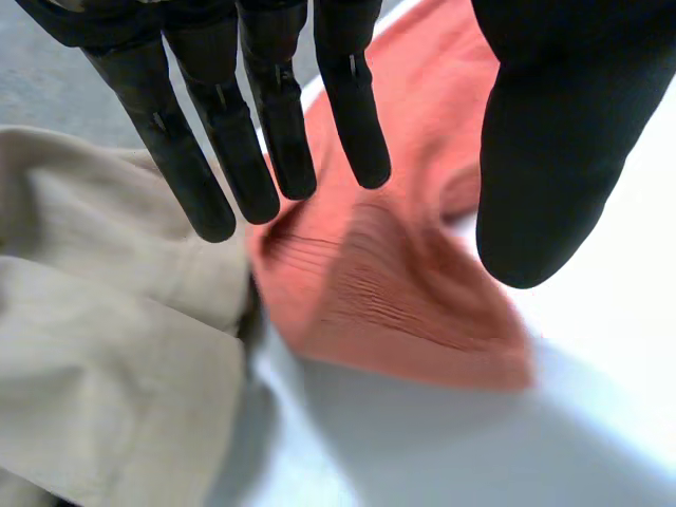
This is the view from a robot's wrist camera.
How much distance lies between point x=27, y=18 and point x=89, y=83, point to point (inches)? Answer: 3.5 inches
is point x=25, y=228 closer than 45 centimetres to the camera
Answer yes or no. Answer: yes
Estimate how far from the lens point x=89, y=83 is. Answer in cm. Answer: 55.6 centimetres
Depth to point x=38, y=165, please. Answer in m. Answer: 0.205 metres
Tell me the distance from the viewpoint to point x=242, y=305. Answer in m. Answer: 0.230 metres
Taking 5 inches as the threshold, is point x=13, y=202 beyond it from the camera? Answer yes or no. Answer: yes
